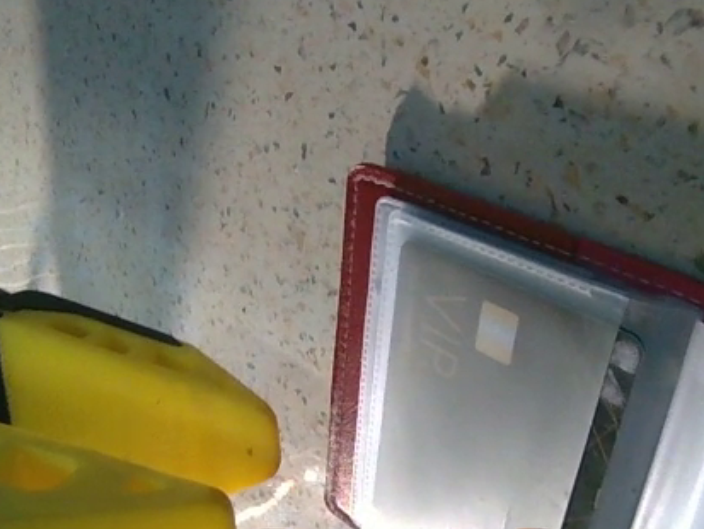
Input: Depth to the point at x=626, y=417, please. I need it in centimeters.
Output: about 10.8 centimeters
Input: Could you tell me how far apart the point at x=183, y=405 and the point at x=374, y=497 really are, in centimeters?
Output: about 5.8 centimeters
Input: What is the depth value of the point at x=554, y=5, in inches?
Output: about 4.5 inches
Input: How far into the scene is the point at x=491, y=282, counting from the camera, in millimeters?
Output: about 123 millimeters
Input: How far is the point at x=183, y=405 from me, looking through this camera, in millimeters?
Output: about 138 millimeters
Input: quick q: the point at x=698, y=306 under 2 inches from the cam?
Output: no
